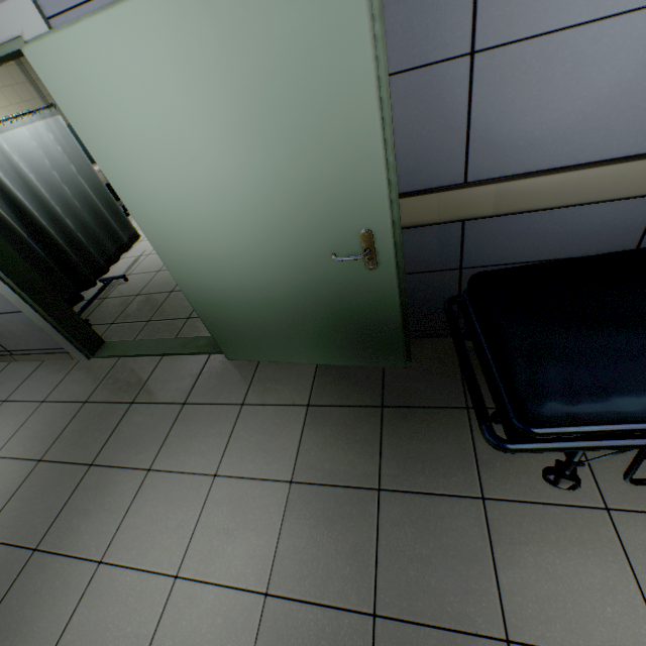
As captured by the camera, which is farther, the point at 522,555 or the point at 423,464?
the point at 423,464

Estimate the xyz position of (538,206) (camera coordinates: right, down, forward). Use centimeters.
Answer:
(100, -54, 150)

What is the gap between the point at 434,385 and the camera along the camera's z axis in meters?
2.08

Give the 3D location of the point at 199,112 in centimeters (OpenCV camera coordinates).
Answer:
(-52, -88, 135)

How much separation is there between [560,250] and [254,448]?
2.08 m

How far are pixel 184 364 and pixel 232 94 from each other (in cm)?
216

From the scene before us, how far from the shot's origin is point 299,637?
53.7 inches

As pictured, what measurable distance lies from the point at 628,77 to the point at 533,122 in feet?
0.99

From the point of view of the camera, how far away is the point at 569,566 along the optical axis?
52.2 inches

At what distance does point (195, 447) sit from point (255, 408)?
0.46 meters

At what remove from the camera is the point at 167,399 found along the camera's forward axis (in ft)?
8.37

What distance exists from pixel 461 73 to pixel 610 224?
40.2 inches

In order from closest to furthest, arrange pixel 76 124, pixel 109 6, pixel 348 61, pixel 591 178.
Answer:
pixel 348 61 < pixel 109 6 < pixel 591 178 < pixel 76 124

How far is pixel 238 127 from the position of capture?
4.43 ft

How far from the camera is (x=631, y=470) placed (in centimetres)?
115

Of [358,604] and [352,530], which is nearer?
[358,604]

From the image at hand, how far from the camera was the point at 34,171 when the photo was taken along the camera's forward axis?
3465mm

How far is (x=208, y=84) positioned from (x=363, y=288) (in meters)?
1.13

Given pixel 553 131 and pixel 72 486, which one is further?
pixel 72 486

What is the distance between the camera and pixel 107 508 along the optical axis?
2.00m

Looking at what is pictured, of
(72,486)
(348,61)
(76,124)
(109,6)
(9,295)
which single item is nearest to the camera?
(348,61)

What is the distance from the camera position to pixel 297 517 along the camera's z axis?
170 cm

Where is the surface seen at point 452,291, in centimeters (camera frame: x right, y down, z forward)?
(79, -19, 196)
